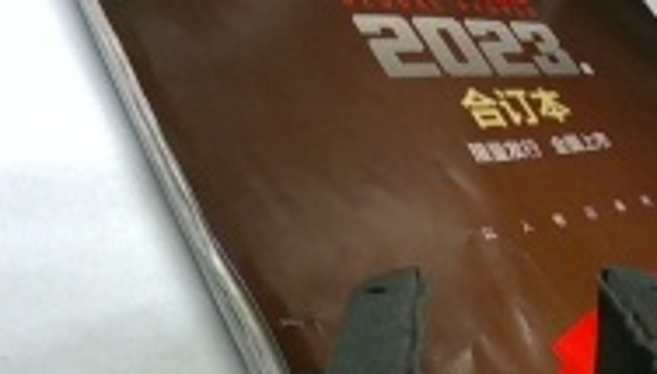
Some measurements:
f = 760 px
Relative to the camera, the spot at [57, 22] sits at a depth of 175 millimetres.
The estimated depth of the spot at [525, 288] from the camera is 168 millimetres.
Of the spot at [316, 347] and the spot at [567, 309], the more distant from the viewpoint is the spot at [567, 309].
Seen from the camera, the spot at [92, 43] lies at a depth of 174 millimetres.
